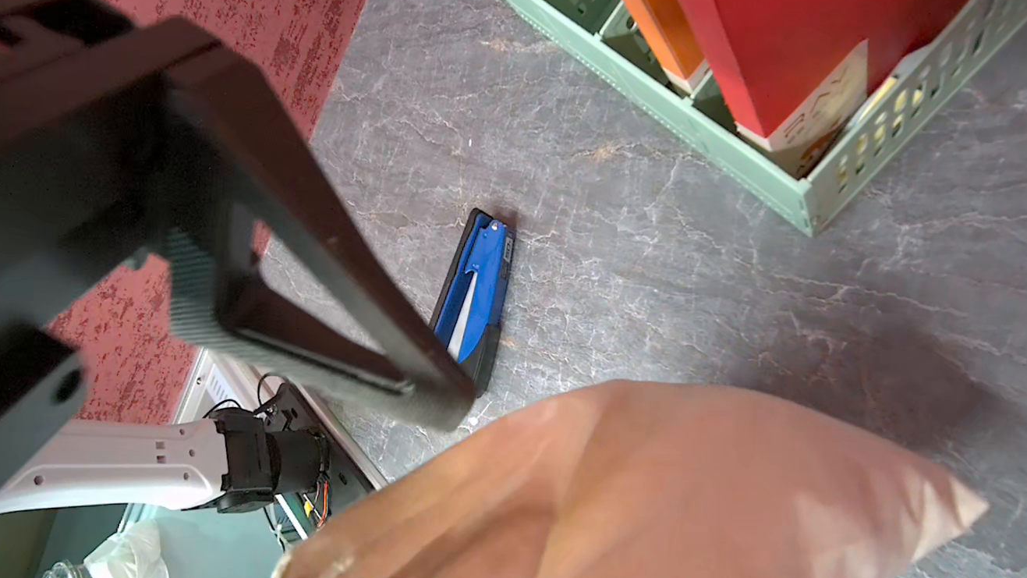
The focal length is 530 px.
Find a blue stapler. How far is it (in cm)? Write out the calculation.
Location: (469, 307)
Endpoints: (441, 293), (502, 305)
Apparent span = sqrt((502 - 441)^2 + (305 - 293)^2) = 62 px
True span: about 5.5 cm
Depth = focal length * true span / apparent span = 530 * 5.5 / 62 = 47.0 cm
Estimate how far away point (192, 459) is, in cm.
44.8
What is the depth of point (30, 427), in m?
0.101
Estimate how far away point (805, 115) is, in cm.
27.3
